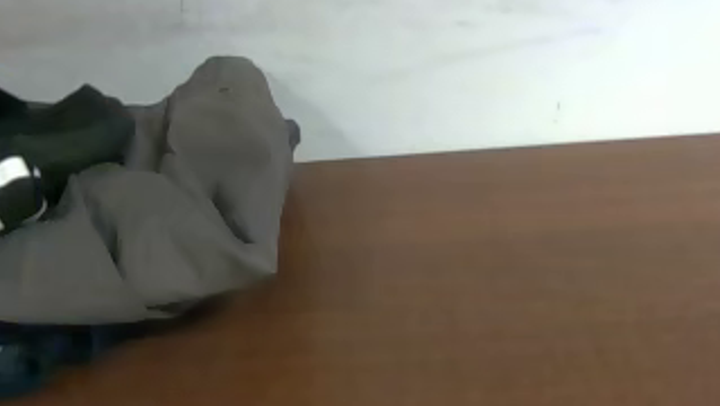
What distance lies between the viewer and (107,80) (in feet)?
2.02

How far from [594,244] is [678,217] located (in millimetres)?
72

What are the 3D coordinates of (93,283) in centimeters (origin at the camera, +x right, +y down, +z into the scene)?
(-13.4, 4.1, 37.0)

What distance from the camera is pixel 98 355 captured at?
0.41 meters

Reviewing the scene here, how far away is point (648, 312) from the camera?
40.2cm

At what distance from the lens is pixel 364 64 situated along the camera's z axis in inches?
23.63

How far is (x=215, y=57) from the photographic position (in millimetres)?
589

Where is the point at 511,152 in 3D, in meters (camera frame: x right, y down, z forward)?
(0.127, -0.042, 0.614)

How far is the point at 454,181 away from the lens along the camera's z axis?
57.4cm

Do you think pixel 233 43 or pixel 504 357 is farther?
pixel 233 43

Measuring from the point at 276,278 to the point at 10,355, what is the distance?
0.16m

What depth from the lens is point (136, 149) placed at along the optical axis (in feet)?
1.59

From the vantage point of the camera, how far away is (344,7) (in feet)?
1.91

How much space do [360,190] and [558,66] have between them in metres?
0.19

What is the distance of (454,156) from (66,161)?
1.017 ft

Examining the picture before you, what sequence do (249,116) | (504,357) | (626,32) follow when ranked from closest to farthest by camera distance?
(504,357)
(249,116)
(626,32)

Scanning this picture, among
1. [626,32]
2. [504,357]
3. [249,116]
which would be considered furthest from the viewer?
[626,32]

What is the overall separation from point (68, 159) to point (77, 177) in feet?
0.07

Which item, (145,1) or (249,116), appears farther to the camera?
(145,1)

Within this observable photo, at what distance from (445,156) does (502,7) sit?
0.13 m

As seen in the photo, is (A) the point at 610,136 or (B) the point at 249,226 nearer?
(B) the point at 249,226

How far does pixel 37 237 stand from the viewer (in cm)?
38.0

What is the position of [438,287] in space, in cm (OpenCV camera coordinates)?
(4.8, 5.2, 44.4)
